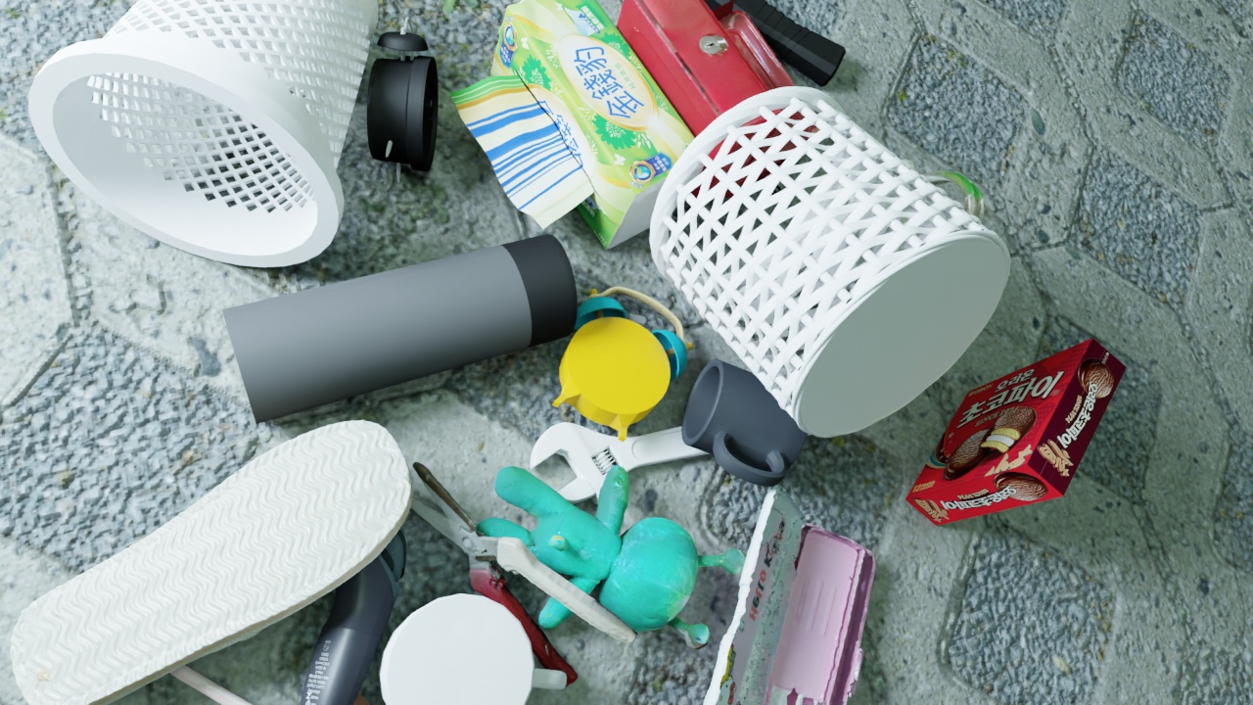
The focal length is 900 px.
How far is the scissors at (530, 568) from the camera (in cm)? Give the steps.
Edge pixels: (413, 464), (629, 641)
Actual size parallel to the image plane: about 19.5 cm
Size in pixels = sqrt((629 - 413)^2 + (641 - 464)^2) = 279 px
Distance = focal length * actual size / size in pixels = 900 * 19.5 / 279 = 62.9 cm
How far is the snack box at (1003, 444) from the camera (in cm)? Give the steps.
Edge pixels: (907, 500), (1123, 365)
Actual size parallel to the image plane: about 21.0 cm
Size in pixels = sqrt((1123 - 907)^2 + (500 - 365)^2) = 255 px
Distance = focal length * actual size / size in pixels = 900 * 21.0 / 255 = 74.1 cm
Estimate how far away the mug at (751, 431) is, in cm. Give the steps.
Edge pixels: (691, 390), (795, 459)
Actual size parallel to the image plane: about 9.6 cm
Size in pixels = sqrt((795 - 691)^2 + (459 - 390)^2) = 125 px
Distance = focal length * actual size / size in pixels = 900 * 9.6 / 125 = 69.1 cm
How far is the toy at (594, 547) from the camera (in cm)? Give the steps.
Edge pixels: (497, 492), (709, 629)
Actual size parallel to the image plane: about 18.3 cm
Size in pixels = sqrt((709 - 497)^2 + (629 - 492)^2) = 252 px
Distance = focal length * actual size / size in pixels = 900 * 18.3 / 252 = 65.4 cm
